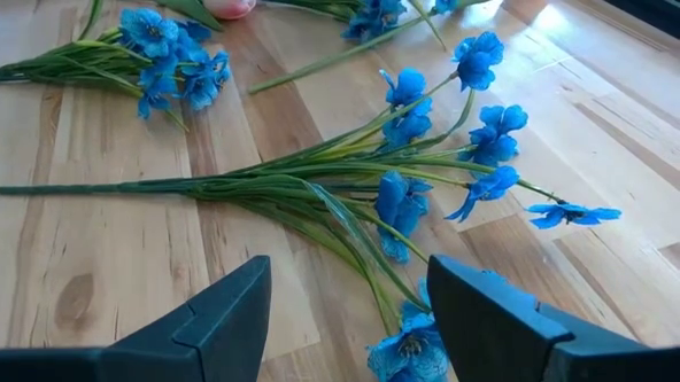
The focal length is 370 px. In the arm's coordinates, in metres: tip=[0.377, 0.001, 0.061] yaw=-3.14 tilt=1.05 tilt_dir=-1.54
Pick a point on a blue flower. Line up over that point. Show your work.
Blue flower: pixel (479, 52)
Where the gripper would land: (353, 353)
Gap right in the image ≈ 0.076 m
Gap up in the image ≈ 0.142 m
Image right, in the arm's axes = (cos(yaw), sin(yaw)) = (cos(-3.14), sin(-3.14)) = (-1.000, -0.002)
Image up, in the arm's axes = (-sin(yaw), cos(yaw)) = (0.002, -1.000)
Move = gap right * image right + gap up * image up = 0.076 * (-1.000, -0.002) + 0.142 * (0.002, -1.000) = (-0.076, -0.142) m
Target = tip + move = (0.377, 0.001) + (-0.076, -0.142) = (0.301, -0.141) m
Distance to move = sqrt((-0.076)^2 + (-0.142)^2) = 0.161 m
Already lined up (within 0.02 m)? 0.161 >= 0.02, so no
